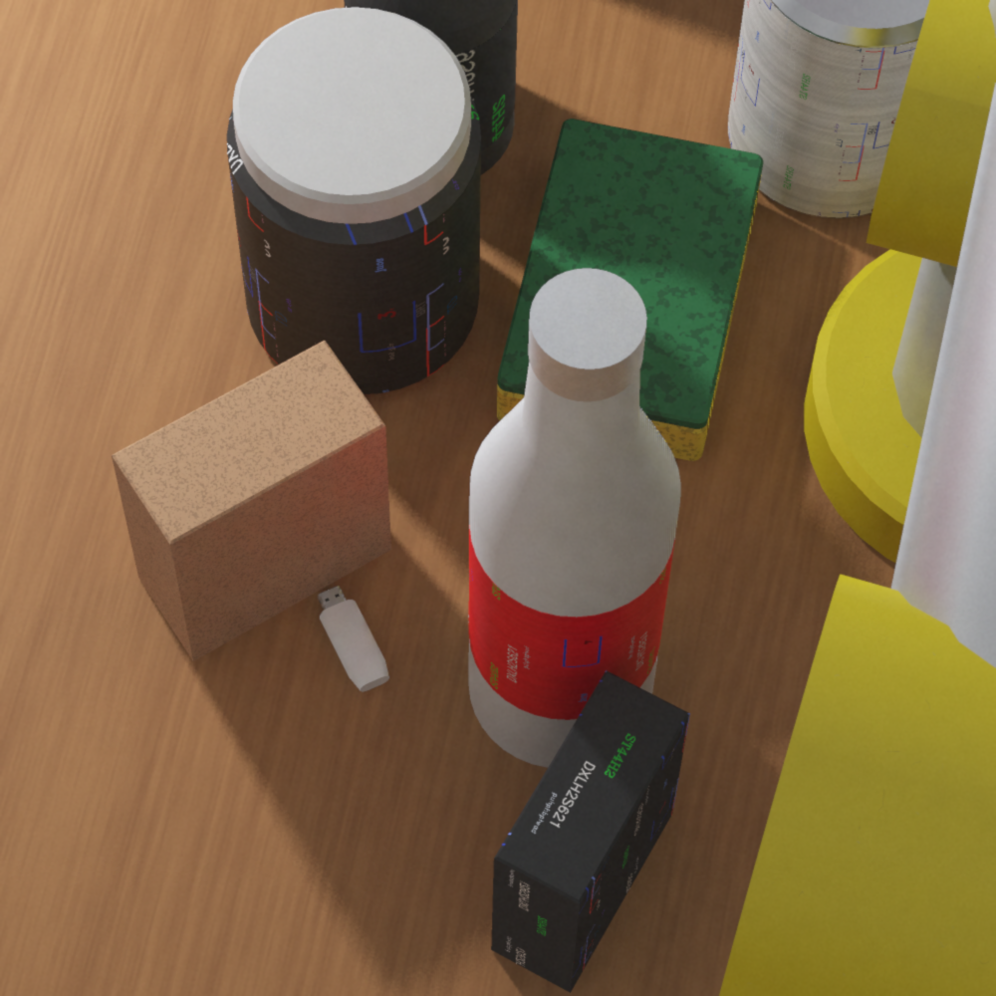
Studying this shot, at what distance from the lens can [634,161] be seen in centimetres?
101.4

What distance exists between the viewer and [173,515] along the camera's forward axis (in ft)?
2.902

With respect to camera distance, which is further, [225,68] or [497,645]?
[225,68]

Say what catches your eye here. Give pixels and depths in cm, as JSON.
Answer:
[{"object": "box", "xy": [257, 499], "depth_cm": 89.0}, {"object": "bottle", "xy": [569, 522], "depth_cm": 80.4}]

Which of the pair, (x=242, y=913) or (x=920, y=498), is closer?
(x=920, y=498)

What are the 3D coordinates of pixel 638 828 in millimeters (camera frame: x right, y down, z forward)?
(42, 99, 875)

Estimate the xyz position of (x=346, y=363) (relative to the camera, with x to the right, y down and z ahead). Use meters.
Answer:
(-0.051, -0.045, 0.979)

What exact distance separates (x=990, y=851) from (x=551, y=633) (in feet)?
0.933

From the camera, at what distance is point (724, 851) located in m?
0.929

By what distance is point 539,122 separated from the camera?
1.057 metres

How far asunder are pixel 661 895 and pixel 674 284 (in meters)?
0.209

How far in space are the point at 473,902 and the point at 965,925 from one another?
0.356m

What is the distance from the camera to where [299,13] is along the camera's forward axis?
1.078m

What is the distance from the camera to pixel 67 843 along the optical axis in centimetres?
92.8

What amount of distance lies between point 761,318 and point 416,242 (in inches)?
6.06

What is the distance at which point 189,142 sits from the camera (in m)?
1.051

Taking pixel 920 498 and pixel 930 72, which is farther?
pixel 930 72

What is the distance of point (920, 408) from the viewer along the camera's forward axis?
94.8cm
